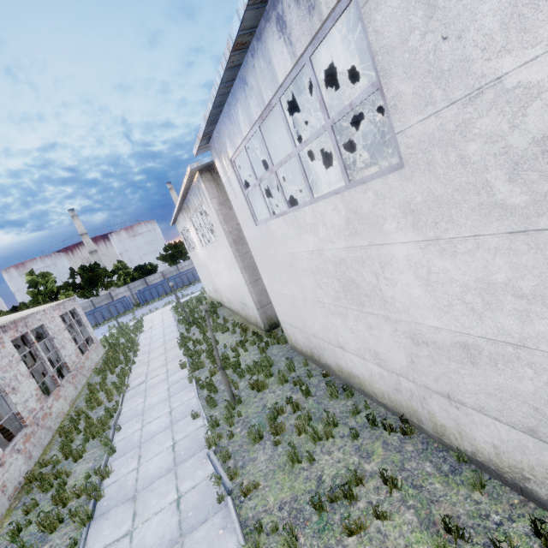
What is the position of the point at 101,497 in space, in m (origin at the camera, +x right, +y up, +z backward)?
(-4.40, -5.68, -6.98)

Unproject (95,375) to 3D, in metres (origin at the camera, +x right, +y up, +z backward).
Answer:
(-11.25, -6.39, -17.27)

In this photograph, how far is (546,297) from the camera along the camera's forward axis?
267 centimetres

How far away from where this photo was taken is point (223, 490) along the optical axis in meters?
5.88

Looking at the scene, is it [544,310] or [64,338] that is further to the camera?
[64,338]

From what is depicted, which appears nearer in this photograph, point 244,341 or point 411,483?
point 411,483

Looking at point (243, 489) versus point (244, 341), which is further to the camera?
point (244, 341)

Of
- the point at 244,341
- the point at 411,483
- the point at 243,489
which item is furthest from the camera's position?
the point at 244,341

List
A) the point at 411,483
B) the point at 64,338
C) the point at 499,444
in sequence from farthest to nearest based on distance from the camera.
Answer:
the point at 64,338
the point at 411,483
the point at 499,444

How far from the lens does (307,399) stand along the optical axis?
7609mm

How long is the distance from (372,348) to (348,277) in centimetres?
160

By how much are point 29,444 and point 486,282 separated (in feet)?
48.1

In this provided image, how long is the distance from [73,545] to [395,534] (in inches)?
264

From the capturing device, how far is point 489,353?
11.3ft

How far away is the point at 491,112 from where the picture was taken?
2.44m

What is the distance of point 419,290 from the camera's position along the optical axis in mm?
3996

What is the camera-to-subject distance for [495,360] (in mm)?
3414

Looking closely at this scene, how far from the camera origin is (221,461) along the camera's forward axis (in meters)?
6.63

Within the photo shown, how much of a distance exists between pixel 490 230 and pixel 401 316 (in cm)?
206

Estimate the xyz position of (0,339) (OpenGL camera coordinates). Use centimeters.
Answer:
(-1112, -266, -1113)

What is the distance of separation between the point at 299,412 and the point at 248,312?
7.75 m

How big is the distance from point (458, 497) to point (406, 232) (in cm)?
414

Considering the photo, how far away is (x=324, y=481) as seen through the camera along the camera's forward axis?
205 inches
